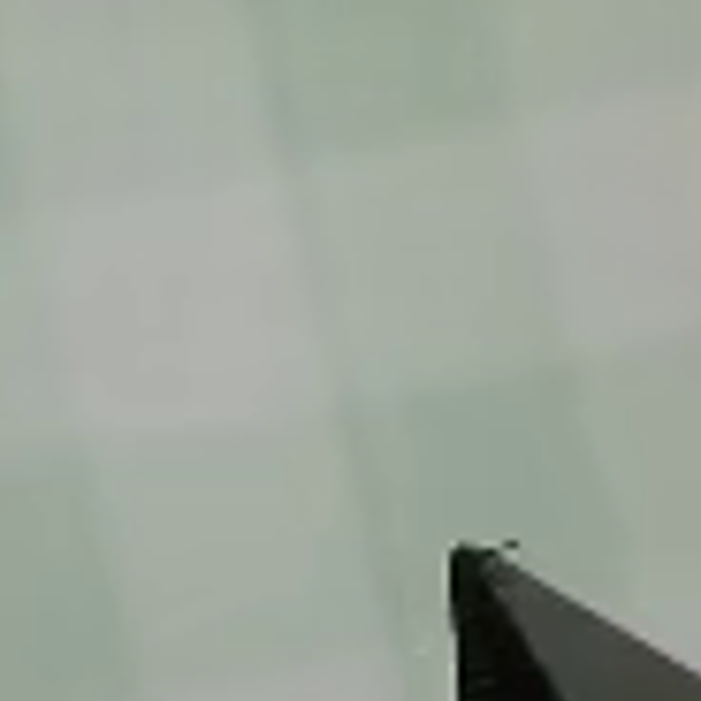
How much distance separates the camera from the point at 156,34? 282 mm
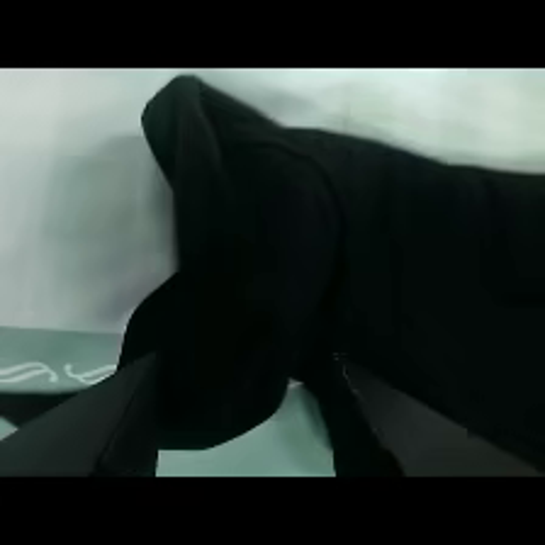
How much distance separates the camera from the point at 27,125? 254 mm
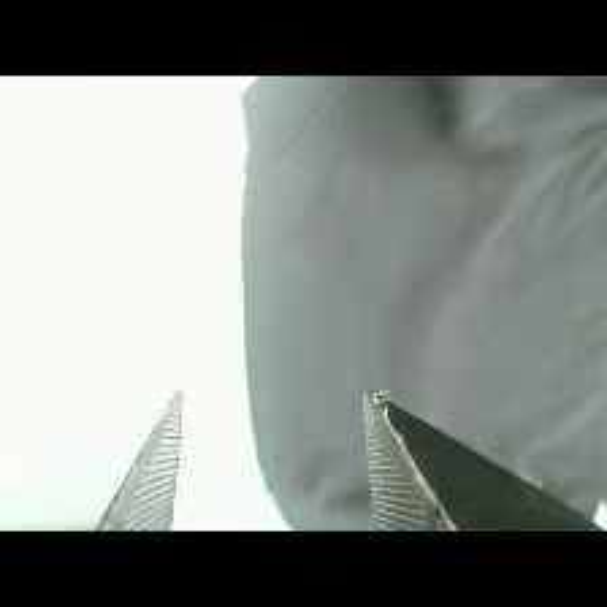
How much distance separates the camera from the point at 188,396? 270 mm
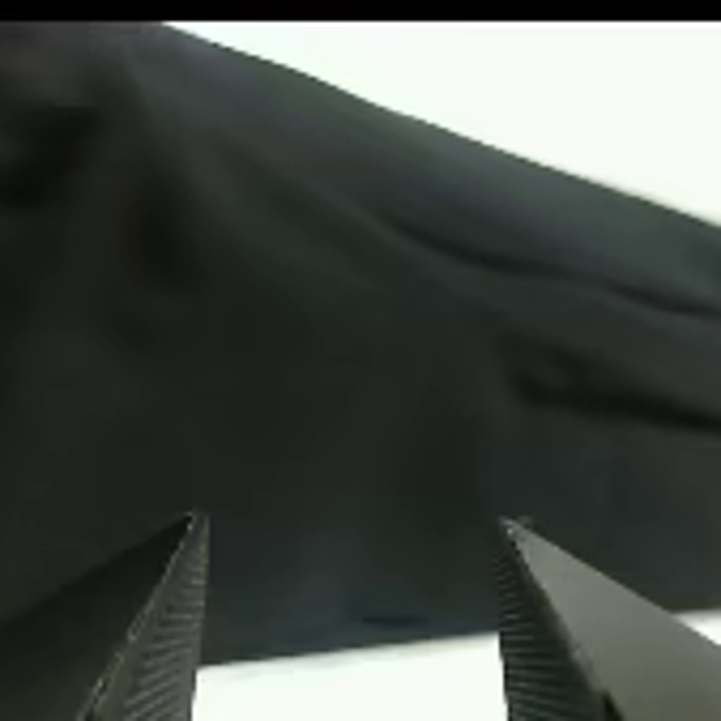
How much distance separates the camera from the point at 676,104? 424 mm
